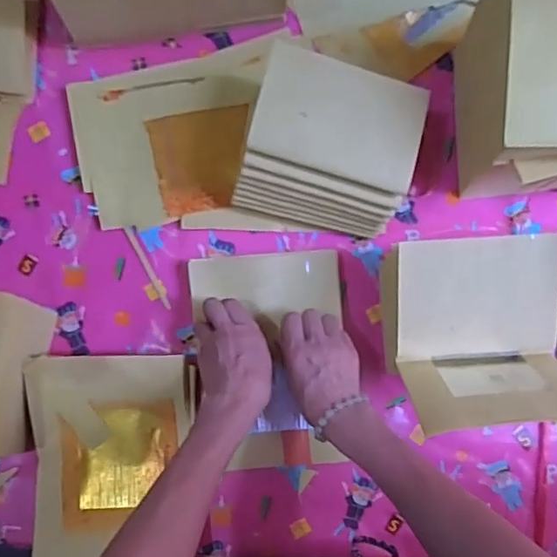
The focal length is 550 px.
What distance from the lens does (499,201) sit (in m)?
0.65

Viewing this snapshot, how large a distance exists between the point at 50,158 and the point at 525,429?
61.1 centimetres

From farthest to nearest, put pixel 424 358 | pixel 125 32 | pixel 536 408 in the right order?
1. pixel 125 32
2. pixel 424 358
3. pixel 536 408

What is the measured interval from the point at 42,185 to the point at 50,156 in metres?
0.03

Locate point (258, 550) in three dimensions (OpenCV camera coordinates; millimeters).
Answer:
(-23, 304, 571)

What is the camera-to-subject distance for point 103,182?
24.97 inches

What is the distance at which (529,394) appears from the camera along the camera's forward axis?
0.48 metres

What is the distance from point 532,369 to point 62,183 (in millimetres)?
532

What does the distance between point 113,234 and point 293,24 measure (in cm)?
30.6

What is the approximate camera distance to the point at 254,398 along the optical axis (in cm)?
50.1

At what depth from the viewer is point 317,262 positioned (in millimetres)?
613

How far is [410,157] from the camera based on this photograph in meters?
0.56

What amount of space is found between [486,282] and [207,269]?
0.946 ft

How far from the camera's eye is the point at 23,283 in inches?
24.60

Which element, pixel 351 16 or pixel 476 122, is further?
pixel 351 16

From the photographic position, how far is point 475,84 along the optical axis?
0.59 m

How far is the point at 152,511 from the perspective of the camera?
39.6 cm

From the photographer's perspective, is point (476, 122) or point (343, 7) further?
point (343, 7)

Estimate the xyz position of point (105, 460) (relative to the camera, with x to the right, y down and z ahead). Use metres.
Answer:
(-0.185, 0.196, 0.566)

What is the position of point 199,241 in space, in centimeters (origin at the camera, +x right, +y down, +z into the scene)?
(-8.8, -3.6, 63.5)

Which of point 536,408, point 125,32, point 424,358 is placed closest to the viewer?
point 536,408

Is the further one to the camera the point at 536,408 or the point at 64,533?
the point at 64,533

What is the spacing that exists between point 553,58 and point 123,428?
526 millimetres
